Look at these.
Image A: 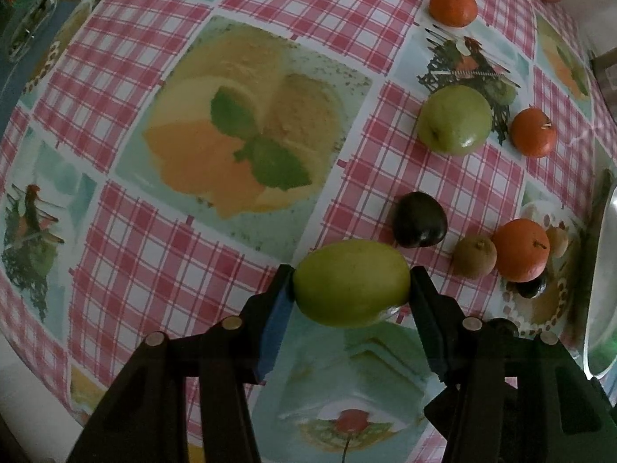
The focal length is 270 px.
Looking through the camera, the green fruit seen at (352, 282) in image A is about 0.097 m away.
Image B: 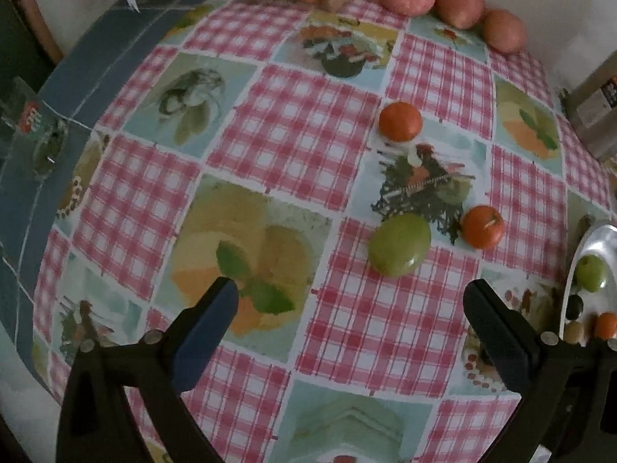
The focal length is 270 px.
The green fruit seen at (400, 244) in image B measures 0.049 m across.
